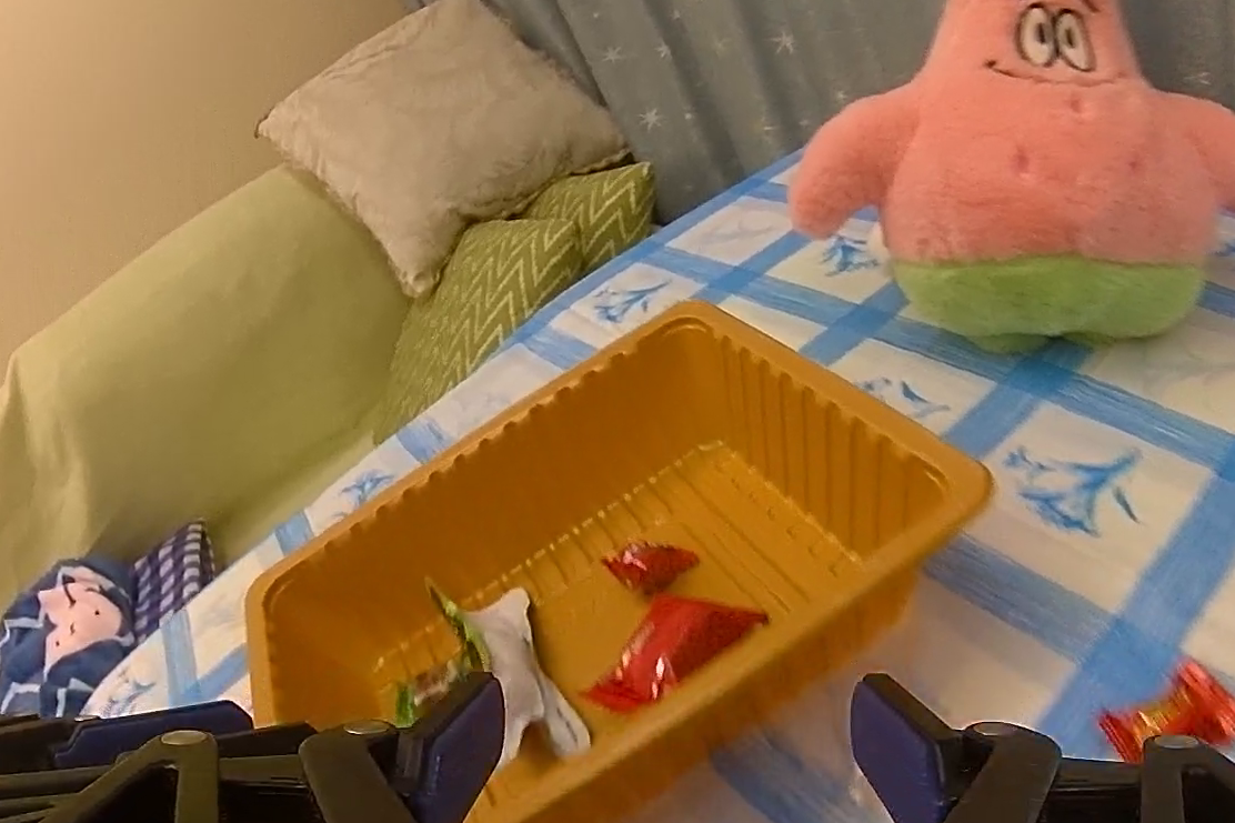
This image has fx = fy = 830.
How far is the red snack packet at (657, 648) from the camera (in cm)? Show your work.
Physical size ≈ 6.2 cm
Endpoints: (589, 698), (719, 603)
Apparent size = √((719 - 589)² + (698 - 603)²) = 161 px
Distance = focal length × physical size / apparent size = 830 × 6.2 / 161 = 32.0 cm
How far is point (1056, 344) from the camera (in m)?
0.384
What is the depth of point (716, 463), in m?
0.412
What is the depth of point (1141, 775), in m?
0.078
